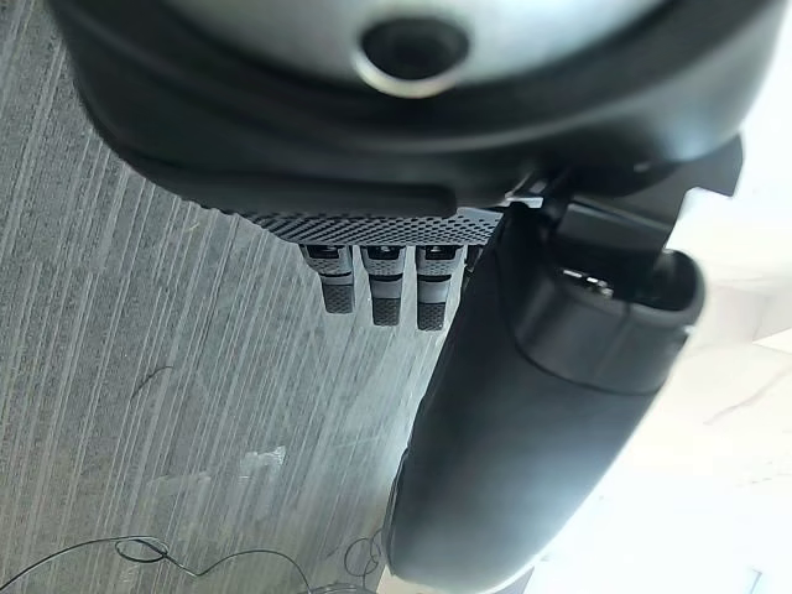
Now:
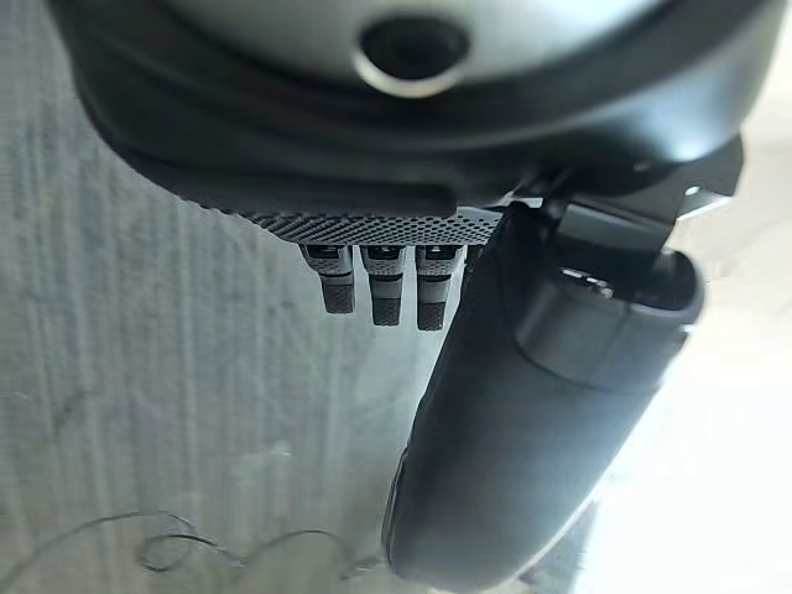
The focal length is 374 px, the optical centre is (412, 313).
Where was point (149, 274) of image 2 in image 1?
[240, 285]
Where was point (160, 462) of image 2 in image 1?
[195, 438]
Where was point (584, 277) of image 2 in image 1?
on the gripper
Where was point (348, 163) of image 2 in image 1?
on the gripper
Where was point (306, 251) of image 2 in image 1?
on the gripper
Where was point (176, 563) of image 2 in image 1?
[174, 537]
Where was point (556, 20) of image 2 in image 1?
on the gripper
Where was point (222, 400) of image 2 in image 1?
[253, 397]
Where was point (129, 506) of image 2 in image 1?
[162, 471]
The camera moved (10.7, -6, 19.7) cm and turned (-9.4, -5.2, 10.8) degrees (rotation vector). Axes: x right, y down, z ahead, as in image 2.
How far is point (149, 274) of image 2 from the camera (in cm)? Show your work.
In image 1: (240, 285)
Lens distortion: small
Without the rotation = (240, 285) rotated by (9.4, 5.2, -10.8) degrees = (269, 254)
Disparity in x = 269 - 149 = 120 px
Pixels from centre = 269 - 412 = -143 px
Depth = (focal length * move right - pixels from centre * move ahead) / disparity = (374 * 10.7 - (-143) * 19.7) / 120 = (4001.8 - (-2817.1)) / 120 = 6818.9 / 120 = 56.8 cm
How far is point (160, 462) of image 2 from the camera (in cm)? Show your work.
In image 1: (195, 438)
Lens distortion: small
Without the rotation = (195, 438) rotated by (9.4, 5.2, -10.8) degrees = (266, 401)
Disparity in x = 266 - 160 = 106 px
Pixels from centre = 266 - 412 = -146 px
Depth = (focal length * move right - pixels from centre * move ahead) / disparity = (374 * 10.7 - (-146) * 19.7) / 106 = (4001.8 - (-2876.2)) / 106 = 6878 / 106 = 64.9 cm
